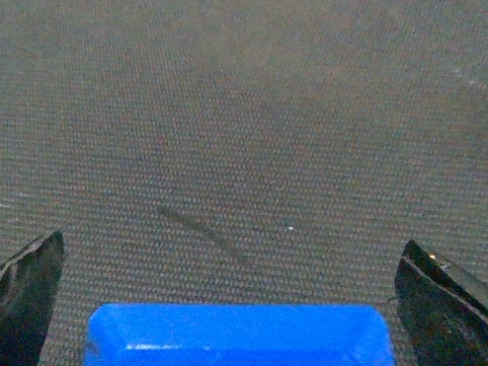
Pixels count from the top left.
Could you estimate how far the blue bin at (x=144, y=350) is from the fingertips of the gripper? Report lengths in centimetres.
Answer: 3.4 centimeters
